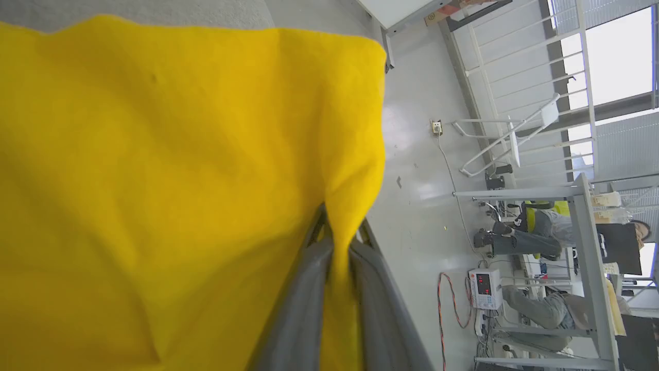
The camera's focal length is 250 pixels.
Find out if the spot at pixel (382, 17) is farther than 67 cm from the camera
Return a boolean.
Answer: True
